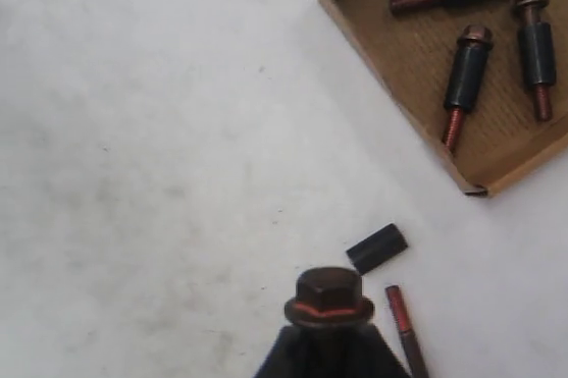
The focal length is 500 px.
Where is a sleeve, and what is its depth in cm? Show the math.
Location: (376, 248)
Edges: (353, 264), (402, 233)
Apparent span = sqrt((402 - 353)**2 + (264 - 233)**2) = 58 px
Real span ~ 3.4 cm
Distance from the camera = focal length * real span / apparent span = 500 * 3.4 / 58 = 29.3 cm
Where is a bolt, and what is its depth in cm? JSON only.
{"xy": [328, 298], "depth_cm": 10.9}
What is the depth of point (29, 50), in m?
0.305
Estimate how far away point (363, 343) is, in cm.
10.3
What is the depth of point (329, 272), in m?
0.117
